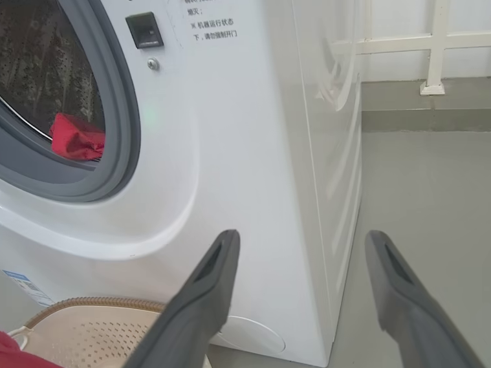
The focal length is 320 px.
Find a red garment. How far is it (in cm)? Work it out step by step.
Position in the image: (77, 137)
Opposite edges: (69, 159), (84, 120)
Apparent size = √((84 − 69)² + (159 − 120)²) = 42 px
Actual size ≈ 5.3 cm
Depth = focal length × actual size / apparent size = 320 × 5.3 / 42 = 40.4 cm
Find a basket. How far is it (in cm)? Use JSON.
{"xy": [83, 334], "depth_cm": 46.5}
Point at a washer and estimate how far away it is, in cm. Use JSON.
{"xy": [193, 53], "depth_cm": 18.9}
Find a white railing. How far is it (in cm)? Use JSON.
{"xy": [443, 40], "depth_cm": 81.9}
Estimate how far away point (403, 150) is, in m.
0.850
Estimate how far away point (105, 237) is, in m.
0.387
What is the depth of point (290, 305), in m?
0.336
